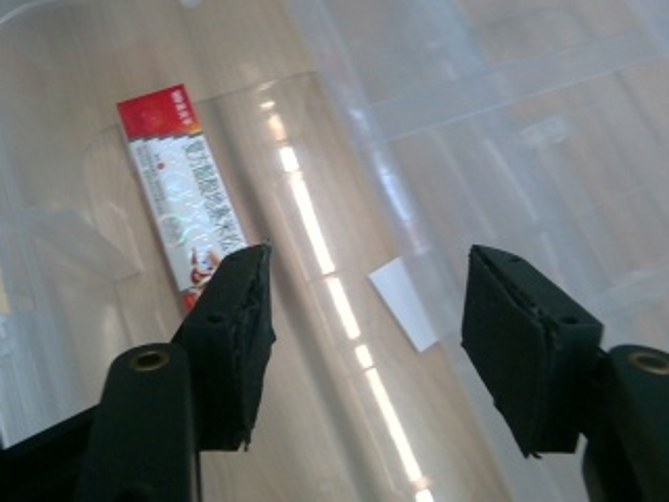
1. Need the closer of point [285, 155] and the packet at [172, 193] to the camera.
The packet at [172, 193].
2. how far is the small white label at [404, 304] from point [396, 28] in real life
19.7 cm.
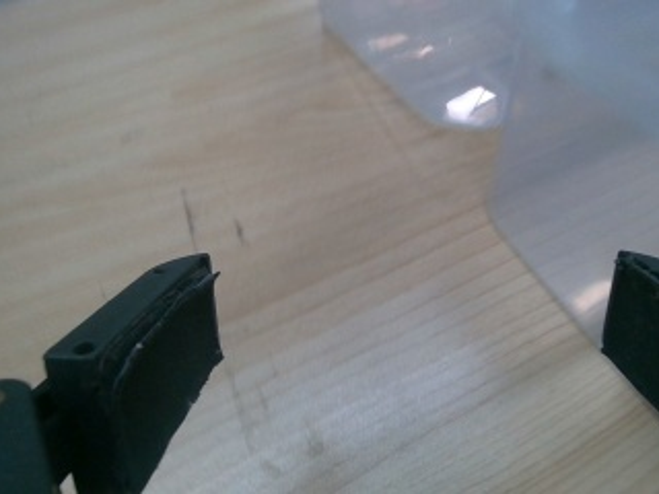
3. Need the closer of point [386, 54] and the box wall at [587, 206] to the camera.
The box wall at [587, 206].
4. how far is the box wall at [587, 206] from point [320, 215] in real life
12.2 cm.
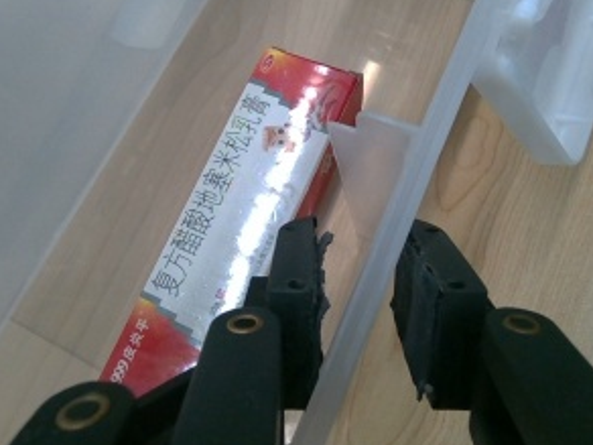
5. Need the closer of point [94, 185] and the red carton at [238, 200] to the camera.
The red carton at [238, 200].
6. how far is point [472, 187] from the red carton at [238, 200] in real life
9.2 cm.
